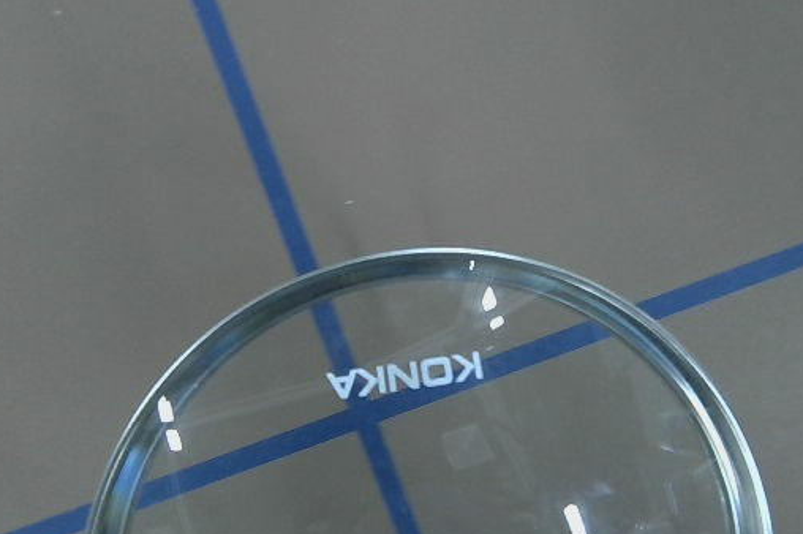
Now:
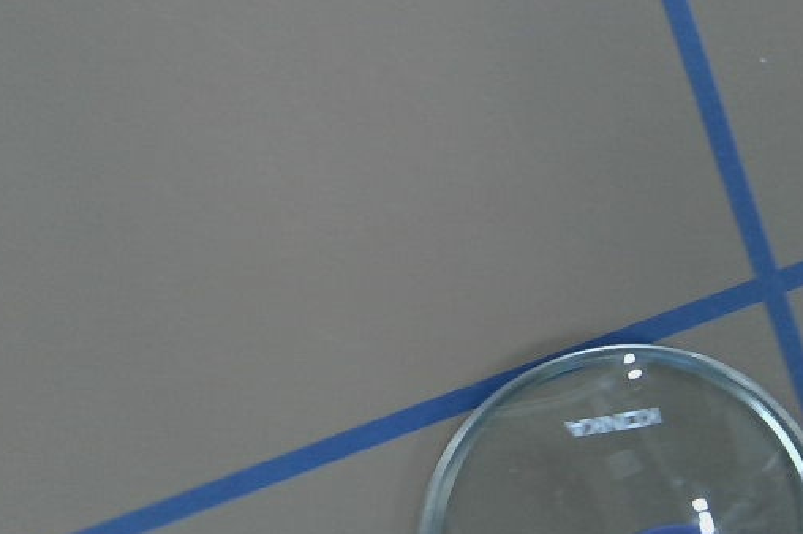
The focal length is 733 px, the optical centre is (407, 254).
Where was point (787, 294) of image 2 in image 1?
[380, 424]
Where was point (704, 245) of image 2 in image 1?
[302, 376]
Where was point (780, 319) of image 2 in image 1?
[378, 446]
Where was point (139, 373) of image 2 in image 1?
out of view
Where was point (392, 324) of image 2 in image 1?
[3, 452]
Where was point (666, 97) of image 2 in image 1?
[261, 236]
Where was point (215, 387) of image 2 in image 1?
out of view
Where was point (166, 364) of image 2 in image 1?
out of view
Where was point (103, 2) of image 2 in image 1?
out of view
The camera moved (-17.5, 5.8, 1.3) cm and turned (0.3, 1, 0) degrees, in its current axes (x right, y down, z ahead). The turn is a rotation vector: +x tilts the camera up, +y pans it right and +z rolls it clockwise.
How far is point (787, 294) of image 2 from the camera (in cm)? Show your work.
In image 1: (380, 424)
Lens distortion: small
Without the rotation = (380, 424) rotated by (-0.3, -1, 0) degrees = (367, 428)
Shift in x = 367 - 787 = -420 px
Pixels from centre = 367 - 407 = -40 px
Depth = (focal length × move right - pixels from centre × move ahead) / shift = (733 × (-17.5) - (-40) × 1.3) / (-420) = (-12827.5 - (-52)) / (-420) = -12775.5 / (-420) = 30.4 cm
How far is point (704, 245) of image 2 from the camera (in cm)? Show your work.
In image 1: (302, 376)
Lens distortion: small
Without the rotation = (302, 376) rotated by (-0.3, -1, 0) degrees = (289, 380)
Shift in x = 289 - 704 = -415 px
Pixels from centre = 289 - 407 = -118 px
Depth = (focal length × move right - pixels from centre × move ahead) / shift = (733 × (-17.5) - (-118) × 1.3) / (-415) = (-12827.5 - (-153.4)) / (-415) = -12674.1 / (-415) = 30.5 cm
